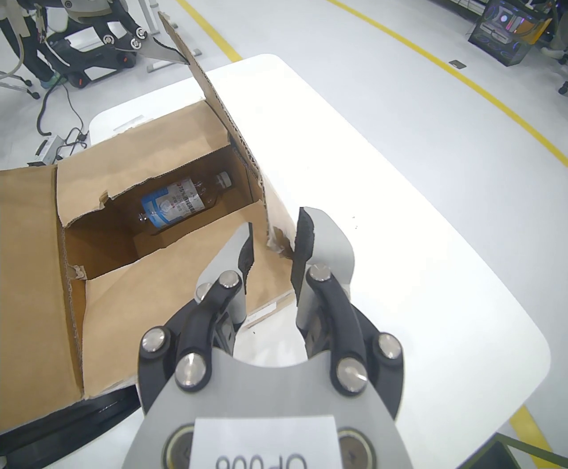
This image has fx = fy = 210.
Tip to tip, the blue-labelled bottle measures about 18.0 cm.
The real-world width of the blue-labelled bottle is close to 6.1 cm.
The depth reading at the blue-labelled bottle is 36.1 cm.
